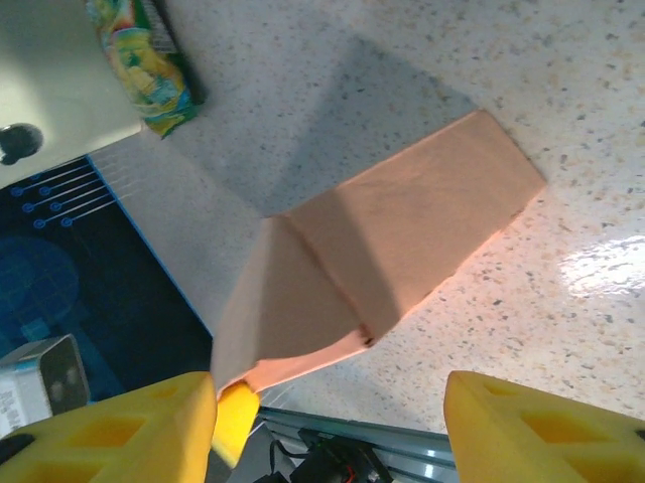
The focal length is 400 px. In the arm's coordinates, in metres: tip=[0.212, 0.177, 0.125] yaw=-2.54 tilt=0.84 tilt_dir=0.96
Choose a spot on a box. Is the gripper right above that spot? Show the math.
Box: at (403, 242)
Where the gripper would land: (396, 330)
Offset right in the image ≈ -0.013 m
Offset up in the image ≈ 0.013 m
Image right, in the arm's axes = (cos(yaw), sin(yaw)) = (cos(-2.54), sin(-2.54)) = (-0.824, -0.566)
Image up, in the arm's axes = (-sin(yaw), cos(yaw)) = (0.566, -0.824)
Move = offset right × image right + offset up × image up = -0.013 × (-0.824, -0.566) + 0.013 × (0.566, -0.824) = (0.018, -0.003) m
Goal = tip + move = (0.212, 0.177) + (0.018, -0.003) = (0.230, 0.174) m
Length of the move = √(0.018² + (-0.003)²) = 0.018 m
Lined up (within 0.02 m)? 0.018 < 0.02, so yes
